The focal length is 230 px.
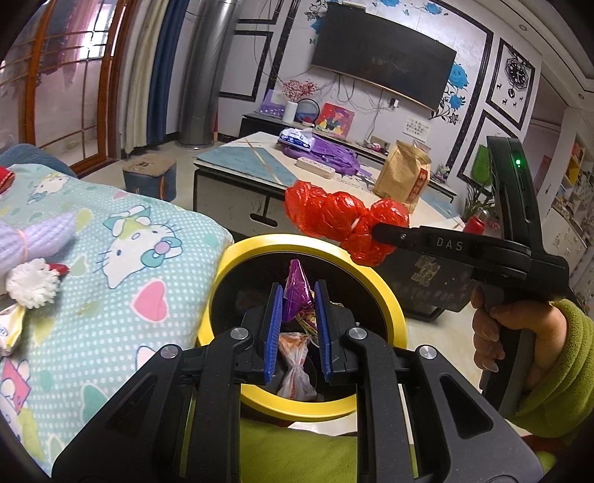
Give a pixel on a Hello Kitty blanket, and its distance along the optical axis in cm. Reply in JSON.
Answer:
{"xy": [123, 256], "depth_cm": 16.8}

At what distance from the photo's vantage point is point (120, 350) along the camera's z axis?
0.11 m

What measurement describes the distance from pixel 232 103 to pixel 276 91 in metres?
0.49

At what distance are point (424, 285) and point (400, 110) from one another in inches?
66.95

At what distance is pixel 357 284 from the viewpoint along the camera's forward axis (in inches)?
13.76

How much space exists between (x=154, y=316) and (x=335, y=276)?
0.938ft

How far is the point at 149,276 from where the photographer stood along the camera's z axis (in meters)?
0.16

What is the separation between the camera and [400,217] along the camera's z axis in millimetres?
205

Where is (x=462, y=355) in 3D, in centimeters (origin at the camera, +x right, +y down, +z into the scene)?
(83.4, 59.6, 81.5)

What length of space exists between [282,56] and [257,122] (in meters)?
0.82

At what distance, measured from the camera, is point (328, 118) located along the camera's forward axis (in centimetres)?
190.0

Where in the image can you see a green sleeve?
(557, 368)

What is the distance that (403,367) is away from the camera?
0.06 m

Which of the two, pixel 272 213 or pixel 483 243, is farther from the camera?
pixel 272 213

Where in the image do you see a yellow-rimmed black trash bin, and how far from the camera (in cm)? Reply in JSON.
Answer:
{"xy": [394, 308], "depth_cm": 28.9}

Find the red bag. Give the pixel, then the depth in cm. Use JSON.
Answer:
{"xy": [342, 216], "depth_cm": 21.9}

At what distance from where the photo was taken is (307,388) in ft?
1.14

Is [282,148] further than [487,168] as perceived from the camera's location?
No

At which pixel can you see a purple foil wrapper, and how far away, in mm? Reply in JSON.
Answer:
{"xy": [296, 294], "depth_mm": 114}

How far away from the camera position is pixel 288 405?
161 millimetres

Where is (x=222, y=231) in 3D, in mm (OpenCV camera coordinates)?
(-90, -6, 269)

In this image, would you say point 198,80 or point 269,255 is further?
point 198,80
